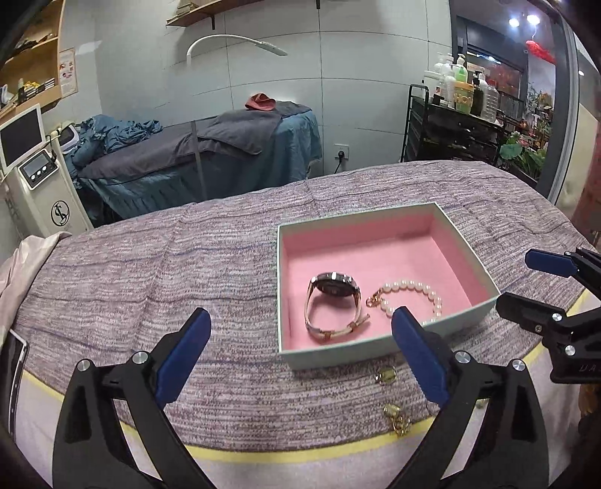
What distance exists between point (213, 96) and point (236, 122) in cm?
80.4

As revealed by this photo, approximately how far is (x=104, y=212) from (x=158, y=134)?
661mm

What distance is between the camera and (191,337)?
0.09 metres

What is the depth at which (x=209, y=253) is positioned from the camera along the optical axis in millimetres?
293

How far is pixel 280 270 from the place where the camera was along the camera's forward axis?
211mm

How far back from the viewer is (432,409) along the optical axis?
12.8 cm

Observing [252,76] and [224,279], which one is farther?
[252,76]

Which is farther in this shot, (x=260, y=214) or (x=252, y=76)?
(x=252, y=76)

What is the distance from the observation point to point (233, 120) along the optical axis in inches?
29.58

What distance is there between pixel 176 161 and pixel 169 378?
2.947ft

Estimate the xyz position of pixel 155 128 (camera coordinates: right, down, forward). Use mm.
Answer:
(-1022, -811, 1251)

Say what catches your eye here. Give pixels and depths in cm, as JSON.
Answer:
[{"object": "box", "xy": [376, 222], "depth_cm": 26.1}]

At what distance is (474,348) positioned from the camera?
0.510 ft

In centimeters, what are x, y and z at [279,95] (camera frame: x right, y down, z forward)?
(-12.2, -86.8, 116.1)

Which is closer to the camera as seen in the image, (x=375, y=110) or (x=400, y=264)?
(x=400, y=264)

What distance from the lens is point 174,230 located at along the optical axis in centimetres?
33.7

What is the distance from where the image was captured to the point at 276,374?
0.583 ft

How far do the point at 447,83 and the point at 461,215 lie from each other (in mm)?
710
